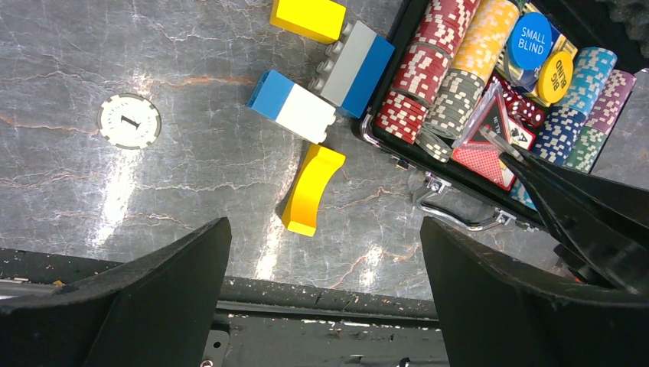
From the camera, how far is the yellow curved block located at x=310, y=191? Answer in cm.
The estimated depth of the yellow curved block located at x=310, y=191 from the camera is 29.2 cm.
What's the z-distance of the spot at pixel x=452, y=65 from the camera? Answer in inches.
Measured from the camera, the spot at pixel x=452, y=65 is 11.2 in away.
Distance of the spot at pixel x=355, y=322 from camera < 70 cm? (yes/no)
yes
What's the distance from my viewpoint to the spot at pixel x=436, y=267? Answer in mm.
The z-distance from the camera to the spot at pixel x=436, y=267 is 127 mm.
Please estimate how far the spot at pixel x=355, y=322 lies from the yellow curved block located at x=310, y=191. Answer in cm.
In the real scene, the spot at pixel x=355, y=322 and the yellow curved block located at x=310, y=191 are separated by 16.3 cm, point to point.
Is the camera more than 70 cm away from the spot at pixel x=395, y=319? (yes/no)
no
